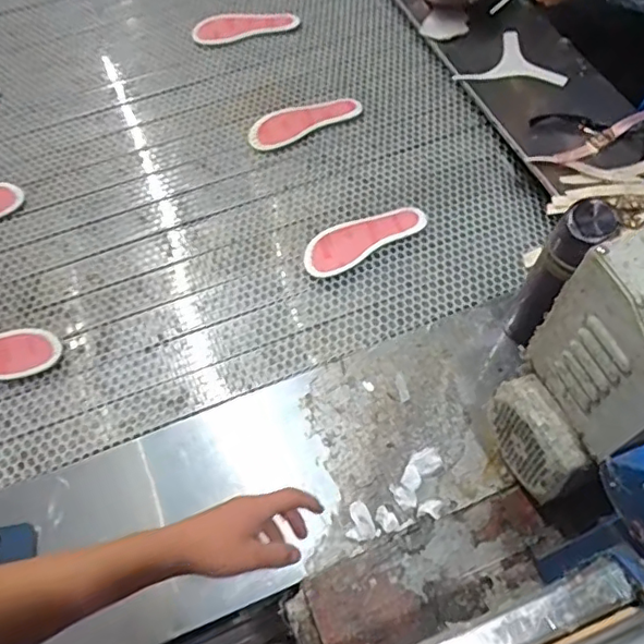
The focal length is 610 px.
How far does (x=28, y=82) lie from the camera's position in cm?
115.9

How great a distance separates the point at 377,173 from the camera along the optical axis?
106.8 centimetres

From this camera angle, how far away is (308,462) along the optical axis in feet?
2.648

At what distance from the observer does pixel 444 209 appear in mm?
1049

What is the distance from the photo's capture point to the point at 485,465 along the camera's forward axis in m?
0.797

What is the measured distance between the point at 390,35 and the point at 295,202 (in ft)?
1.483

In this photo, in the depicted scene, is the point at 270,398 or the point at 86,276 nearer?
the point at 270,398

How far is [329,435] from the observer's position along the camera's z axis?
2.705 ft

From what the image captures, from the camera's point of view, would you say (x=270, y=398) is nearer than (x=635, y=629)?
No

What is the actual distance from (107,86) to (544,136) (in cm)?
80.9

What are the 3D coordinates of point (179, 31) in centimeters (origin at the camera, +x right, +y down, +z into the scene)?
(-28.8, -58.8, 121.7)

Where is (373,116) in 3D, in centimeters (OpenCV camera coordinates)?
(9.5, -38.2, 112.6)

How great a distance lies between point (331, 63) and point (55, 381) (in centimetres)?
78.2

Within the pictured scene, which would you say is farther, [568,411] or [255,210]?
[255,210]

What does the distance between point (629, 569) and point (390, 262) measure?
599 millimetres

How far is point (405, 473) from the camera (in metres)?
0.780

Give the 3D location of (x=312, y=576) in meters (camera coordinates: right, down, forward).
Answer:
(-0.012, 0.301, 0.726)

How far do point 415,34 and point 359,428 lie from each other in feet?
2.738

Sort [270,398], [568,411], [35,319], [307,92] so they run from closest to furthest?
[568,411]
[270,398]
[35,319]
[307,92]

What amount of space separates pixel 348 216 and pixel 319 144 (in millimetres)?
163

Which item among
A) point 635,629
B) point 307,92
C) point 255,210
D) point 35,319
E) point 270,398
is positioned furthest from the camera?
point 307,92

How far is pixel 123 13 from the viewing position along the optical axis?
1.265 meters

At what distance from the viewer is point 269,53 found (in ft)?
3.950
